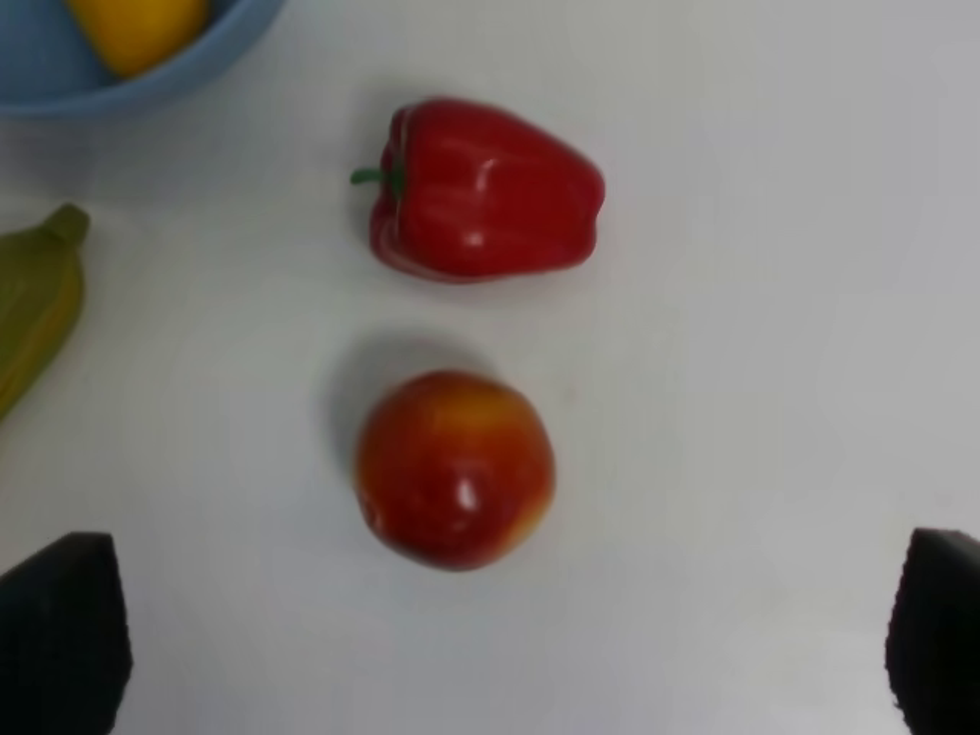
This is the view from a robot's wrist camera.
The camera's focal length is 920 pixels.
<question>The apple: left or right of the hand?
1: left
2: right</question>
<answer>1</answer>
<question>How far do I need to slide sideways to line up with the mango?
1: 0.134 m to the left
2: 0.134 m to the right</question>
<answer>1</answer>
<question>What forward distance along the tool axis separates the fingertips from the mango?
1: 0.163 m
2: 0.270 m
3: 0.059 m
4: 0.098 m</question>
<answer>2</answer>
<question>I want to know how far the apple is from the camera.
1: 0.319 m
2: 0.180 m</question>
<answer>1</answer>
